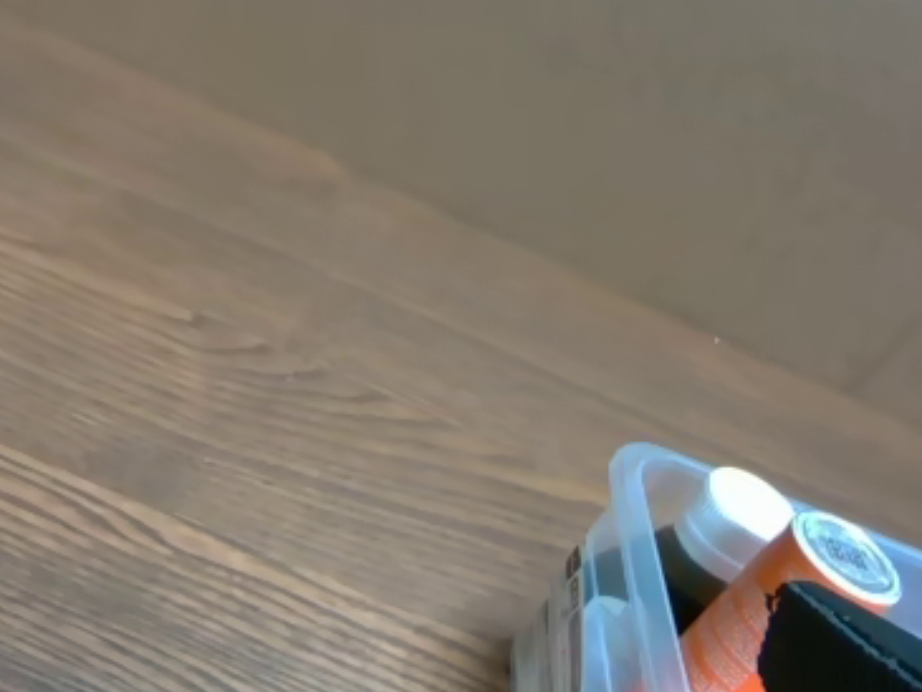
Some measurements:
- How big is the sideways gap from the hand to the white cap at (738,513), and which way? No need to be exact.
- Should be 11 cm right.
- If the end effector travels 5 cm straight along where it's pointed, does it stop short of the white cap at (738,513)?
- yes
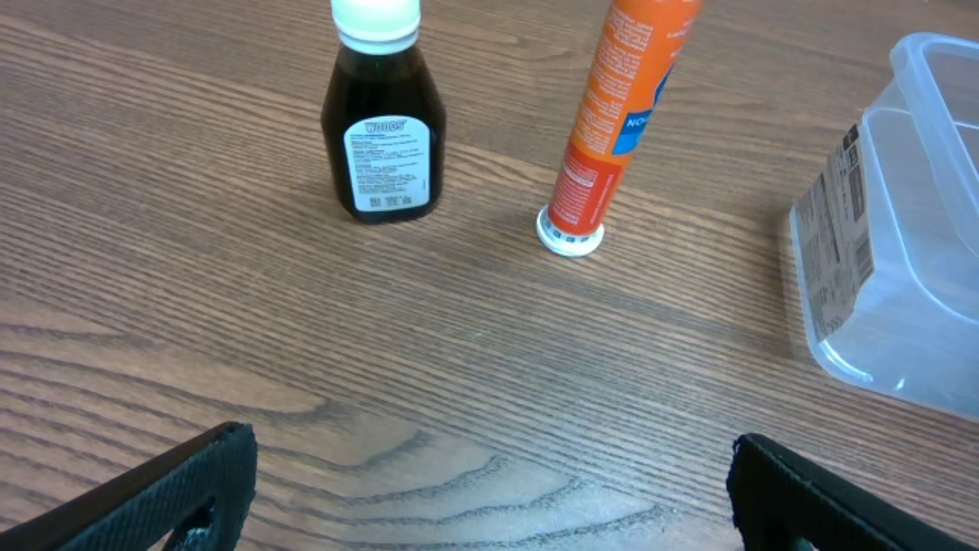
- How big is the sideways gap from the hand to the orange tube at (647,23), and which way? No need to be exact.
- Should be 5 cm right.
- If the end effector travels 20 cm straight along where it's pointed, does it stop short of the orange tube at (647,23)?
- no
